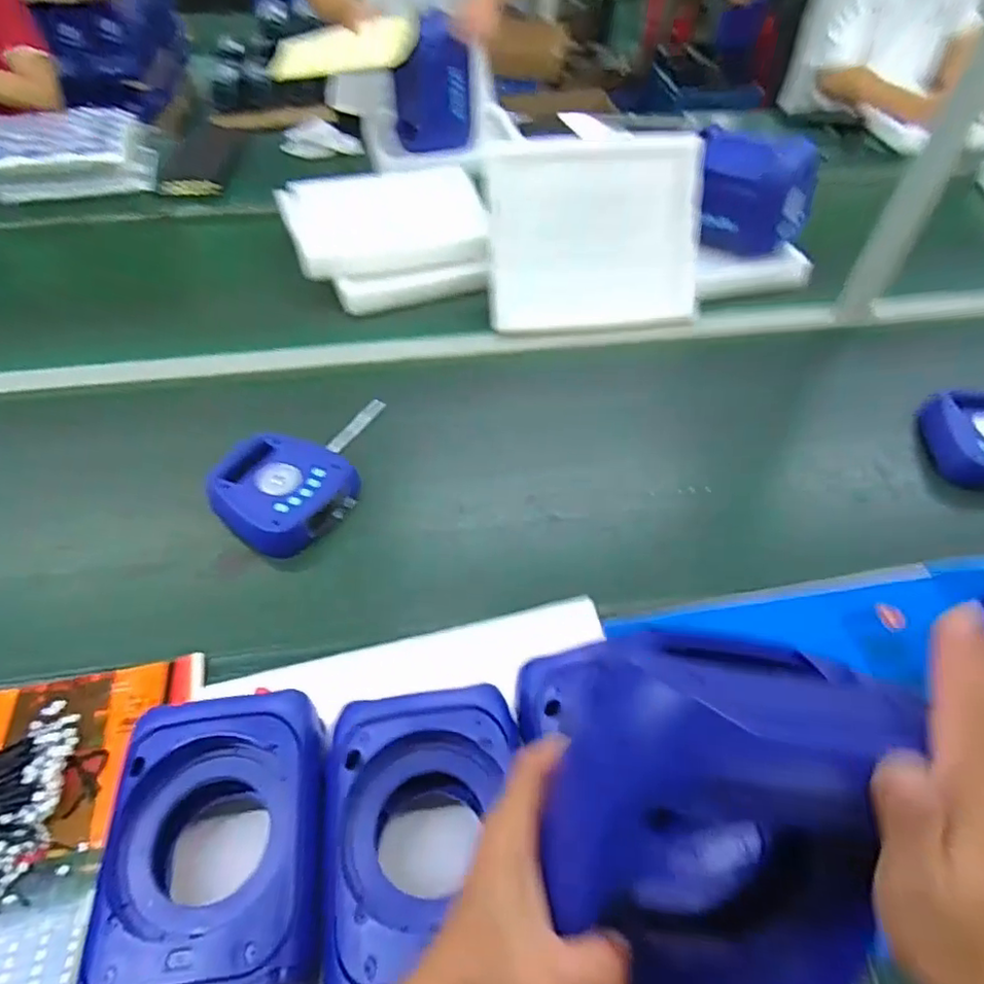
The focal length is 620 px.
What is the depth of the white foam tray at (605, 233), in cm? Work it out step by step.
Endpoints: (488, 233), (698, 233)
Physical size ≈ 35.8 cm
Apparent size = 698 - 488 = 210 px
Distance = focal length · physical size / apparent size = 620 · 35.8 / 210 = 105.7 cm
